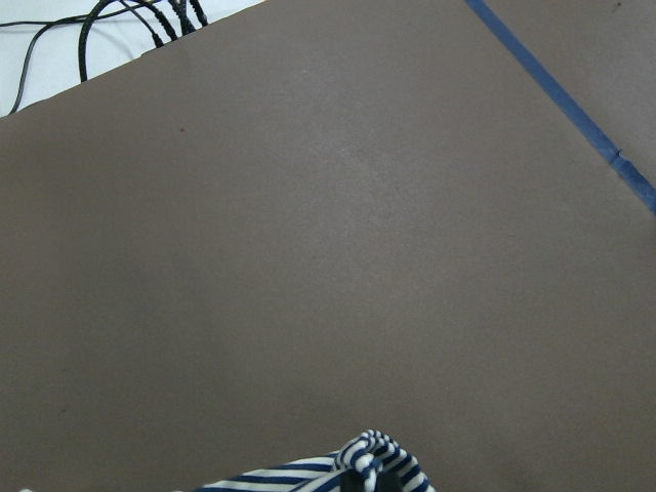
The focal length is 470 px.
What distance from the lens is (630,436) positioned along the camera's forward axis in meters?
0.21

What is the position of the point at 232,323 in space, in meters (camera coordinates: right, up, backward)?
(-0.051, -0.042, -0.251)

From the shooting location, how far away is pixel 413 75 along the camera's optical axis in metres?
0.30

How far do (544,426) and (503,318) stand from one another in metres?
0.05

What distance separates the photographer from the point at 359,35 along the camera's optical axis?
32.2 cm

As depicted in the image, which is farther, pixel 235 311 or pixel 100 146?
pixel 100 146

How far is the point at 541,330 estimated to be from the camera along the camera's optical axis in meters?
0.23

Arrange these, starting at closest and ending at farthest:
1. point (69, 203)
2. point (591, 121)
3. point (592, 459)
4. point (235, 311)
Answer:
point (592, 459)
point (235, 311)
point (591, 121)
point (69, 203)

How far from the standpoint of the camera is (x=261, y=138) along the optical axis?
0.30 m

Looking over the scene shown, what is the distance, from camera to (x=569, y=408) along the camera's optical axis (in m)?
0.22

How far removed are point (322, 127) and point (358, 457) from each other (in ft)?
0.64

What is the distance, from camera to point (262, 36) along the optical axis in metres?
0.33

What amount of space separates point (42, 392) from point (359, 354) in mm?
167

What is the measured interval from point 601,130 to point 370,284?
0.16 m

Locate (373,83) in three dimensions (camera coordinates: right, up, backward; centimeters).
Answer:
(2.8, 10.3, -30.4)

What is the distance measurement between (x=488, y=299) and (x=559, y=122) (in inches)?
4.67

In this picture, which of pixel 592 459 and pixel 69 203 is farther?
pixel 69 203

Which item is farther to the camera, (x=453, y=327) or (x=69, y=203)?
(x=69, y=203)

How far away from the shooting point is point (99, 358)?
0.25 m

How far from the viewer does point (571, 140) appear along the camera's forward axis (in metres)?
0.27

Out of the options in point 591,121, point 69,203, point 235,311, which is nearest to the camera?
point 235,311

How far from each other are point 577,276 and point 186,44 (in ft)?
0.97

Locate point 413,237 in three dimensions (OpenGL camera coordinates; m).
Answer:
(0.046, 0.004, -0.259)
